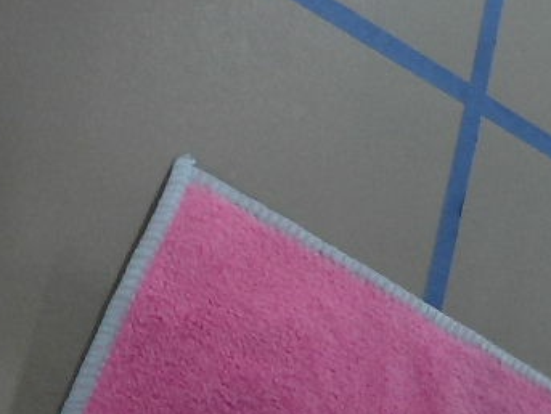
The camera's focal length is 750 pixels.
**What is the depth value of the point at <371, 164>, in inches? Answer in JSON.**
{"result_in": 11.3}

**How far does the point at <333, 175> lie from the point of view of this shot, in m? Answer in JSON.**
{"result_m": 0.277}

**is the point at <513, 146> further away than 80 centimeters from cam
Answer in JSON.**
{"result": false}

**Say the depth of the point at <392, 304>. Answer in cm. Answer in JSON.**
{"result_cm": 28.2}

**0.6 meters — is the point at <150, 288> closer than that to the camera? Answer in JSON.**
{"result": true}

